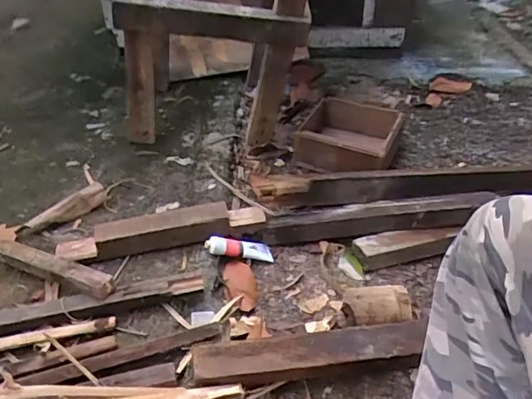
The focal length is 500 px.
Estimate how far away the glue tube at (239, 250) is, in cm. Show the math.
Opposite edges: (204, 244), (271, 253)
Actual size ~ 13.3 cm
Size in pixels = sqrt((271 - 204)**2 + (253 - 244)**2) = 68 px
Distance = focal length * actual size / size in pixels = 500 * 13.3 / 68 = 97.8 cm
